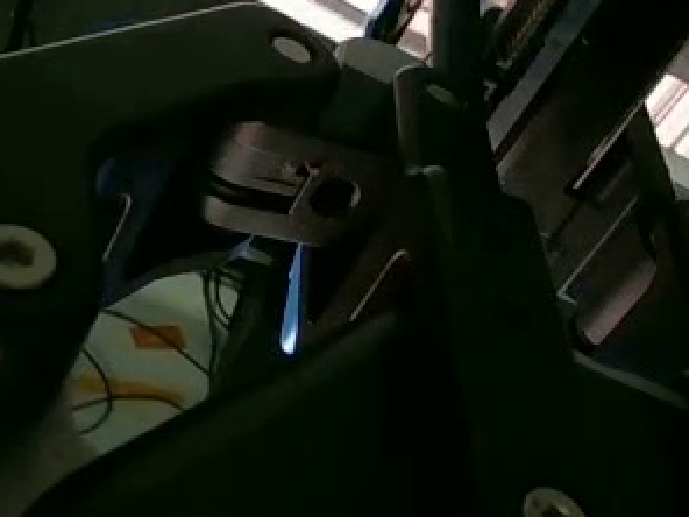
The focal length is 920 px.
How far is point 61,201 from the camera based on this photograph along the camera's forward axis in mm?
81

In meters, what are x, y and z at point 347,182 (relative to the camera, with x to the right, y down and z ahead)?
(0.001, -0.010, 0.116)

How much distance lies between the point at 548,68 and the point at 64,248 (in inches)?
3.24

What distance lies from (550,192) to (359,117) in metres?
0.04

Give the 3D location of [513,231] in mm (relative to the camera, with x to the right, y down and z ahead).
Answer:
(18, -3, 97)

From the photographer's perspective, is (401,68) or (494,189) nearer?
(494,189)

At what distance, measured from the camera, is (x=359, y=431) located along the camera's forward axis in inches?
3.03

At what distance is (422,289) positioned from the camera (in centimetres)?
9.1

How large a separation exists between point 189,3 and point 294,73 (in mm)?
1288

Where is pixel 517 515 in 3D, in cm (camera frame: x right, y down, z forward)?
(1.3, 1.9, 6.9)

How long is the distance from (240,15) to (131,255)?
3.2 cm

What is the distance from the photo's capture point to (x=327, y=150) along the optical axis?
0.367ft

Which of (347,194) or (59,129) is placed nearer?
(59,129)

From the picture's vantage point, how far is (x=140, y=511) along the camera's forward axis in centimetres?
6.5

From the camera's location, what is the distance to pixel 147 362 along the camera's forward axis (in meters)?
1.62

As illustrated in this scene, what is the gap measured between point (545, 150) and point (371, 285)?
0.05 m

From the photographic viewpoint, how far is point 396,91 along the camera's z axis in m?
0.12

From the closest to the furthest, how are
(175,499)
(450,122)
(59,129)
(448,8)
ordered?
1. (175,499)
2. (59,129)
3. (450,122)
4. (448,8)

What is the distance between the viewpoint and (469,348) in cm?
8.1

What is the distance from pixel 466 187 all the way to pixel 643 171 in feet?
0.15

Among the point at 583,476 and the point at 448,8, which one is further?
the point at 448,8

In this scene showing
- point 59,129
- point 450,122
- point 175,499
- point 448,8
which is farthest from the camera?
point 448,8

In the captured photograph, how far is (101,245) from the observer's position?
0.08m
